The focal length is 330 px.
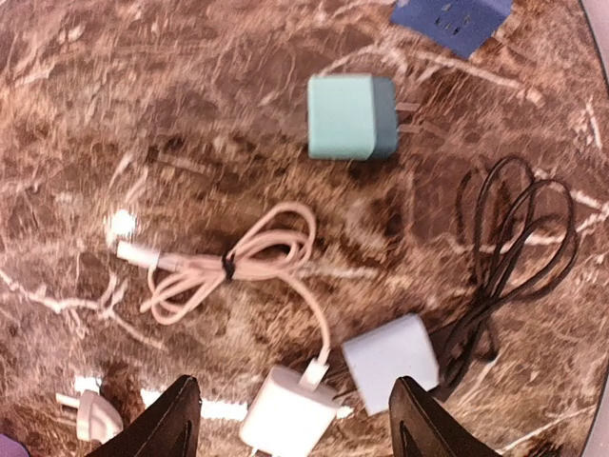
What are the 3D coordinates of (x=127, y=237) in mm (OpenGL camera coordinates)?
(-101, -5, -179)

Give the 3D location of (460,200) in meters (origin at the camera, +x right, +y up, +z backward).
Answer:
(0.099, 0.017, -0.179)

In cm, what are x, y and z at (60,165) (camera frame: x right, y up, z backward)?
(-16.0, 4.4, -17.9)

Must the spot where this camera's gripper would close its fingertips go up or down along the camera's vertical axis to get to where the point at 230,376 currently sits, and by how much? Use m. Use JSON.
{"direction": "down", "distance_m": 0.035}

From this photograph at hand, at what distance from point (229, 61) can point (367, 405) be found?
0.211 meters

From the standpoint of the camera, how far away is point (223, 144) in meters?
0.179

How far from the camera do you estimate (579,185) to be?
7.03 inches

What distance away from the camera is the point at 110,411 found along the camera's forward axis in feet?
0.522

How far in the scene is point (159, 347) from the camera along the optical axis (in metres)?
0.178

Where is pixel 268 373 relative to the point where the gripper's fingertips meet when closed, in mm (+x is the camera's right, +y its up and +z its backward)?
(-15, -26, -71)

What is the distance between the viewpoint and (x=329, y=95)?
6.09 inches

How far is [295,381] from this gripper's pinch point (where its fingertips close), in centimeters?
7.6

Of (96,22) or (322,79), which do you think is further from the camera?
(96,22)

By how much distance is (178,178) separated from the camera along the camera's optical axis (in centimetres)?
17.9

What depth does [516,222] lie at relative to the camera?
0.178 metres

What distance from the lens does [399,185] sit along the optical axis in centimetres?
17.9

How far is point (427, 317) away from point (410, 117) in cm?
11.9

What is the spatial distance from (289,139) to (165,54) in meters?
0.103

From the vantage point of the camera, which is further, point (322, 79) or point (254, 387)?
point (254, 387)

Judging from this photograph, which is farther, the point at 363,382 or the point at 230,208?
the point at 230,208

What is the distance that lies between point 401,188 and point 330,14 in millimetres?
122

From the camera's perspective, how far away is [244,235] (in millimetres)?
178

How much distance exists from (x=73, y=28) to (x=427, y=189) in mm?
285

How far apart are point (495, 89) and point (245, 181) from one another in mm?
178

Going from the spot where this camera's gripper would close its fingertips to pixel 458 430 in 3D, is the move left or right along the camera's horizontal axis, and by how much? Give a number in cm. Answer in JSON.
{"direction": "right", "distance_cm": 3.8}
